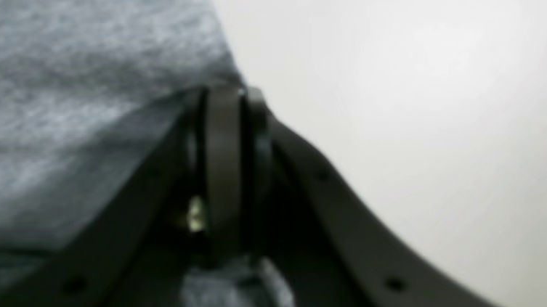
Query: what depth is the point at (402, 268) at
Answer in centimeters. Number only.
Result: 6.3
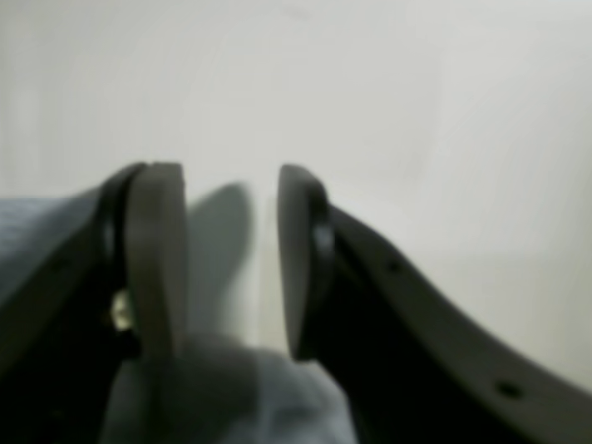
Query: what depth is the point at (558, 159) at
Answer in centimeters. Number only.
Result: 13.6
